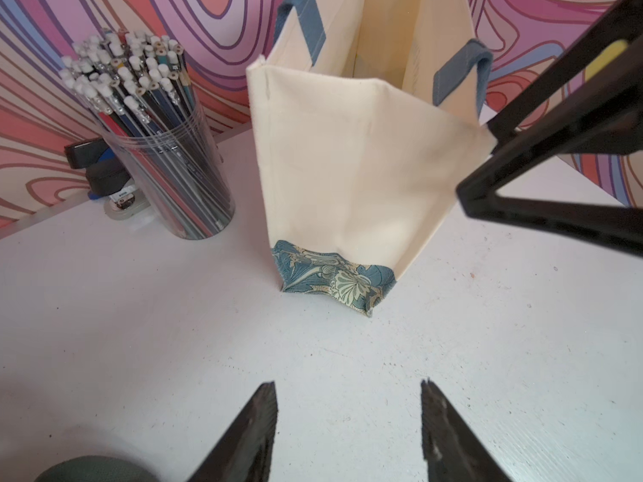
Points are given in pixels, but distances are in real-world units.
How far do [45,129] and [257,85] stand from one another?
34.9cm

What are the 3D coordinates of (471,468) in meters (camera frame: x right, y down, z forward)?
(0.032, 0.045, 0.058)

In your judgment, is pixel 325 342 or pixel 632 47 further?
pixel 325 342

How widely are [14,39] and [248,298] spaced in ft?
1.035

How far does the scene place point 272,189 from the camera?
0.198 metres

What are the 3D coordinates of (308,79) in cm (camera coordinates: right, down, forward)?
(-0.5, -7.2, 13.6)

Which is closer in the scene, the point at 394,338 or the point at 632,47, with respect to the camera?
the point at 632,47

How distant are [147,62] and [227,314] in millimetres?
226

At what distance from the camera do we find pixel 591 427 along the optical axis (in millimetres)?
282

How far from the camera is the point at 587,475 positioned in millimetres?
263

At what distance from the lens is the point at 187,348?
30.9cm

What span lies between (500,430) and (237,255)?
1.113ft

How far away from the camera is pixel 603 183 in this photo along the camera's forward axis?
494 millimetres

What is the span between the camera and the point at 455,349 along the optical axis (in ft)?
1.038

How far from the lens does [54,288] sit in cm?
33.6

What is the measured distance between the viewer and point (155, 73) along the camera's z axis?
0.723ft

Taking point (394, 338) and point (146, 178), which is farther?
point (394, 338)

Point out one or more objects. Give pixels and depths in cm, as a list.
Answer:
- canvas bag (346, 163): 17.3 cm
